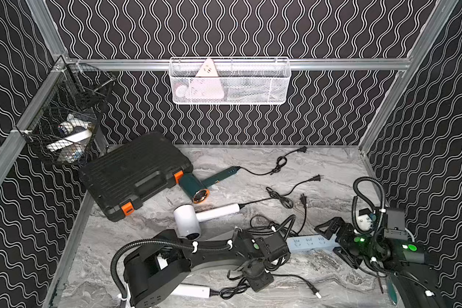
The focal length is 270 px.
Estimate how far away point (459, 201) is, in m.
0.750
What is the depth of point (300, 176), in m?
1.125
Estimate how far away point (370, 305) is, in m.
0.820
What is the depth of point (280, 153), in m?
1.210
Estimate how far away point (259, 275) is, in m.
0.738
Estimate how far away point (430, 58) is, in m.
0.881
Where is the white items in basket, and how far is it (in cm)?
(76, 134), 77.5 cm
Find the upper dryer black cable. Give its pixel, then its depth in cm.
(284, 199), 103.7 cm
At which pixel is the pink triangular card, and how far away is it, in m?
(206, 84), 0.874 m
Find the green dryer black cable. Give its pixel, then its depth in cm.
(281, 161), 117.4 cm
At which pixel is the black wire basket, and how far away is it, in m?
(61, 126), 0.854 m
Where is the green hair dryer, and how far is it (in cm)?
(197, 189), 99.4 cm
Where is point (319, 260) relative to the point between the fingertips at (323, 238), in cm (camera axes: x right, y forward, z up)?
2.7, 10.3, -9.7
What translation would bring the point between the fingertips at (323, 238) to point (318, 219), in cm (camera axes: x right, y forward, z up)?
6.1, 20.2, 2.3
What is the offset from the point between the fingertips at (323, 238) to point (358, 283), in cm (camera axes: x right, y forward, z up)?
13.4, 5.9, -15.6
